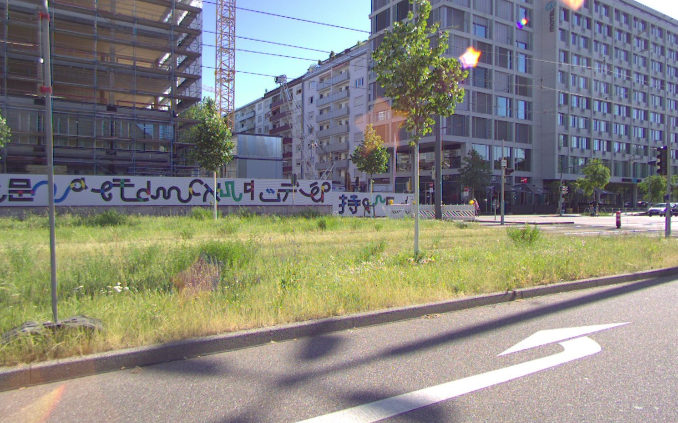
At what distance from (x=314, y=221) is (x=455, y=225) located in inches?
257

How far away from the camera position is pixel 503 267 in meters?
7.73

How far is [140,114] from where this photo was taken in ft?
125

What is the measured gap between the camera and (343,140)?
7730 centimetres

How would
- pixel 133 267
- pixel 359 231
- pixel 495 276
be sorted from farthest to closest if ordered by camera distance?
1. pixel 359 231
2. pixel 133 267
3. pixel 495 276

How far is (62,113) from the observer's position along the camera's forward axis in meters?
35.5

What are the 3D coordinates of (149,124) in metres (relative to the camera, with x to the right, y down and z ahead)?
(-17.39, -7.65, 39.58)

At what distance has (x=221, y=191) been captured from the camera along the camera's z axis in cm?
3380

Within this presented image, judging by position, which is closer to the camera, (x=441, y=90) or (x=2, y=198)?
(x=441, y=90)

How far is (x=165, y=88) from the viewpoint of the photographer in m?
39.4

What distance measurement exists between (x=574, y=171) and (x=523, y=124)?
1077 centimetres

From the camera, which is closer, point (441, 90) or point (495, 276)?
point (495, 276)

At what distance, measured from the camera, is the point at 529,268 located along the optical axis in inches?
308

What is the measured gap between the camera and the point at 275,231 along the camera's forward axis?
16777mm

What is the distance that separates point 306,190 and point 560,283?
1194 inches

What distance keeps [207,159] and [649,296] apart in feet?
61.2

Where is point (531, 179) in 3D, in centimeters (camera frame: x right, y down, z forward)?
(2655, -436, 6382)

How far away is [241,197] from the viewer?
34.5m

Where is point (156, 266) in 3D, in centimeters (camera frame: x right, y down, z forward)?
(-349, 102, 840)

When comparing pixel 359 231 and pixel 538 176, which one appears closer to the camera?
pixel 359 231

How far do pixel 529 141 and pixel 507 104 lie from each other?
6268 millimetres

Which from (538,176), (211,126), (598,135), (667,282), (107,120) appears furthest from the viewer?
(598,135)

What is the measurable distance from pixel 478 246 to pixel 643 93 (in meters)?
82.9
